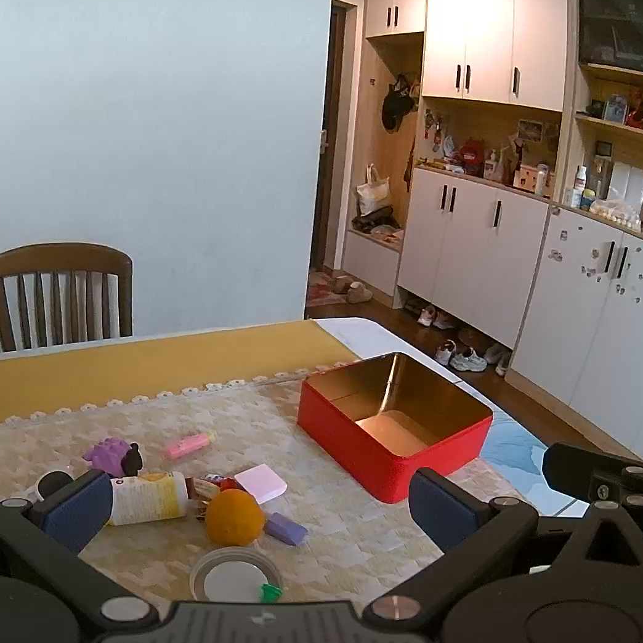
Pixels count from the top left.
Q1. A case fits the red tin box at (387, 418) snugly. Would there be room to spare if the orange ball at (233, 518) were put in it instead?
A1. yes

Q2. Suppose the red tin box at (387, 418) exactly fills one box and the orange ball exactly fills another. Which box holds the red tin box at (387, 418), the smaller box or the bigger box?
A2. the bigger box

